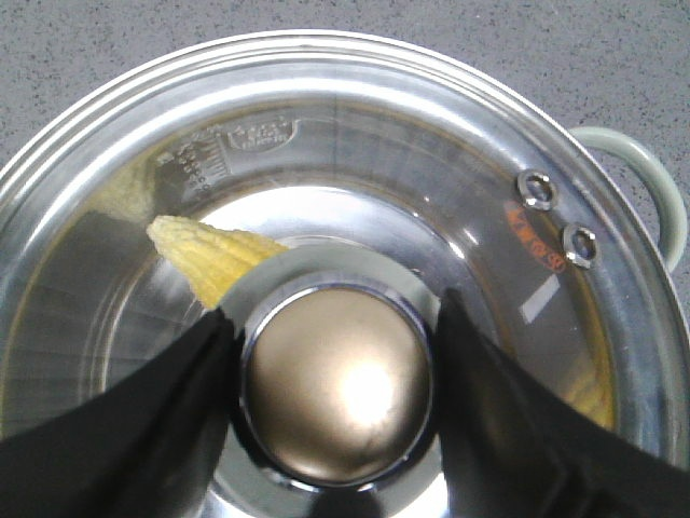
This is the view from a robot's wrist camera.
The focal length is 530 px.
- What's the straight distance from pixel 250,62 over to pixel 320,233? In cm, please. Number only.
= 8.8
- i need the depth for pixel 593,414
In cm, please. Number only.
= 18.6
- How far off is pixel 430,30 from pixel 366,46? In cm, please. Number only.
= 19.1
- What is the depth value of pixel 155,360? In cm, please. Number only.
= 9.0
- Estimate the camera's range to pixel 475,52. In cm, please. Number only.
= 36.1
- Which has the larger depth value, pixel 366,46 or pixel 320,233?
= pixel 320,233
